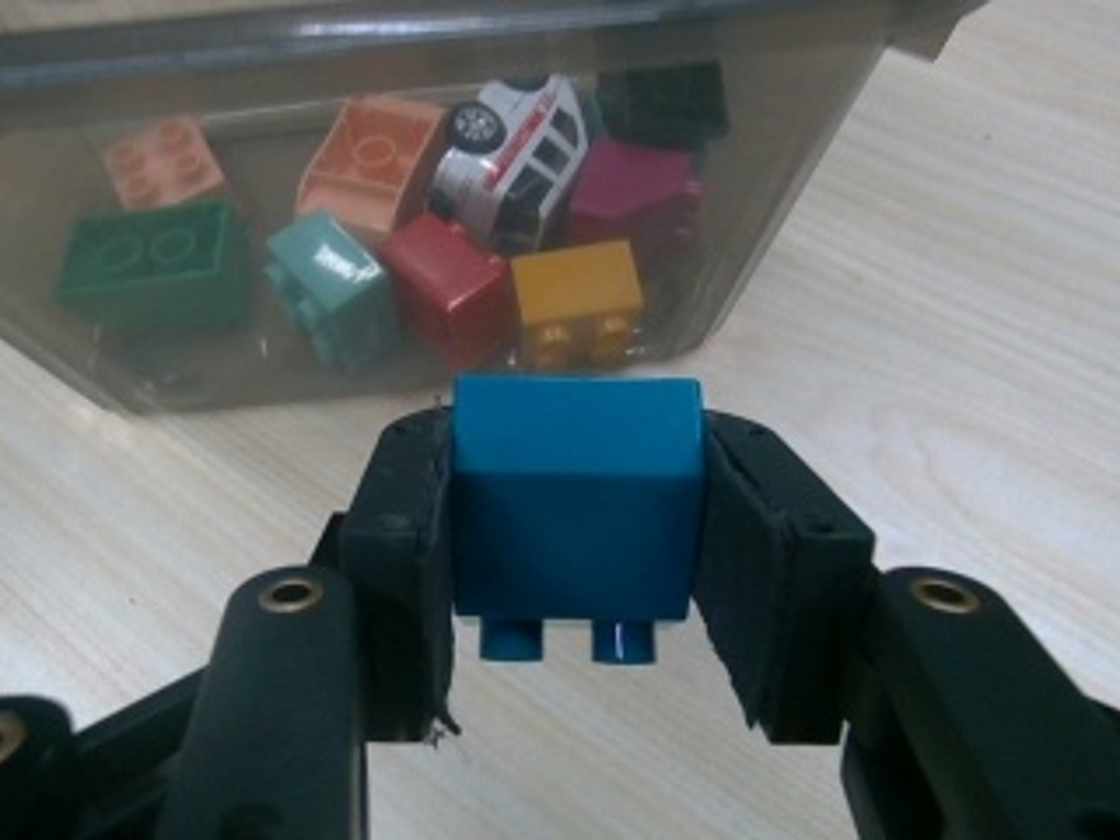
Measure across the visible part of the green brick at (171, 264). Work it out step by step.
Real span ≈ 3.6 cm
Endpoints: (63, 270), (245, 261)
Span in the image = √((245 − 63)² + (270 − 261)²) = 182 px
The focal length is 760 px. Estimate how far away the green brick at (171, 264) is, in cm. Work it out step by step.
Distance from the camera = focal length × real span / span in the image = 760 × 3.6 / 182 = 15.0 cm
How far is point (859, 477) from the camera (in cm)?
20.9
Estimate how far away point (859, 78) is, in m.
0.14
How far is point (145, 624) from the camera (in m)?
0.20
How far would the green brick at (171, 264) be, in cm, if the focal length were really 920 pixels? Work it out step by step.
Distance from the camera = focal length × real span / span in the image = 920 × 3.6 / 182 = 18.2 cm
